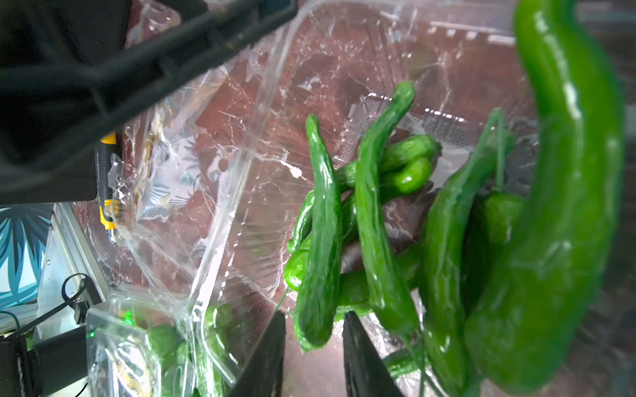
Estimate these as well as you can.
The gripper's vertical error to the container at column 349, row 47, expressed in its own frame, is 10.3 cm up.
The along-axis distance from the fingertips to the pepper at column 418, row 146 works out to 3.9 cm.
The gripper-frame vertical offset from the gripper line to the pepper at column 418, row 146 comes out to 6.1 cm up.
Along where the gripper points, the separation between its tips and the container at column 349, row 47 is 10.2 cm.
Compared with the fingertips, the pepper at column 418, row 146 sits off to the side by 4.8 cm right.
